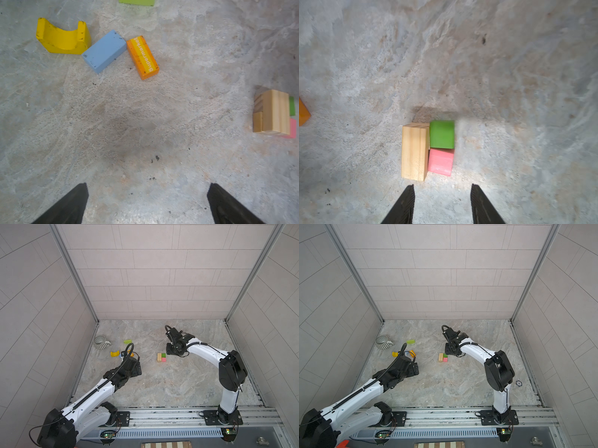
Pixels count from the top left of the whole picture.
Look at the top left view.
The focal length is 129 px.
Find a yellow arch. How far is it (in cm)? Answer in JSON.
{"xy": [62, 39], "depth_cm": 18.5}
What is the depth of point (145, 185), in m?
0.18
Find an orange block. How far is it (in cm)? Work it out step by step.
Pixel: (142, 57)
Edges: (133, 38), (151, 76)
Size in the image = sqrt((151 - 133)^2 + (76 - 38)^2) = 42 px
Physical size: about 6.1 cm
Depth = focal length * physical size / size in the image = 129 * 6.1 / 42 = 18.7 cm
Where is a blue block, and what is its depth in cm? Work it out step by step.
Pixel: (105, 50)
Edges: (88, 65), (121, 37)
Size in the image = sqrt((121 - 88)^2 + (65 - 37)^2) = 43 px
Physical size: about 6.2 cm
Depth = focal length * physical size / size in the image = 129 * 6.2 / 43 = 18.6 cm
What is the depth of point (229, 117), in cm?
21.0
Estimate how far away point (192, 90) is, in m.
0.21
